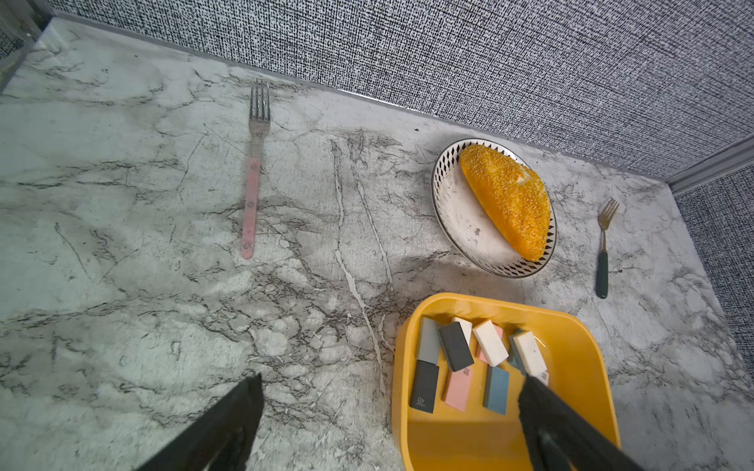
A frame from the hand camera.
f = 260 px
Operator: How much does the wrist need to advance for the fingertips to be even with the pink eraser at column 459, row 378?
(1) 13cm
(2) 8cm
Robot: 1
Operator: How far is the black eraser at column 454, row 344 displaced sideways from the gripper fingers?
(1) 7cm left
(2) 7cm right
Robot: 2
Operator: Which direction and how far sideways to align the fingertips with the pink eraser at column 459, row 378?
(1) 8cm left
(2) 8cm right
Robot: 2
Operator: how much left or right till im lined up with the patterned plate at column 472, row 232
(1) 12cm left
(2) 12cm right
Robot: 2
Operator: Ignoring left-right and up-down, how far ahead of the fingers along the approach axis is the patterned plate?
(1) 7cm
(2) 27cm
(3) 11cm
(4) 17cm
Robot: 2
Operator: Quick check: fingertips to the black eraser at column 454, row 344, along the approach axis, how far?
(1) 14cm
(2) 7cm
(3) 28cm
Robot: 1
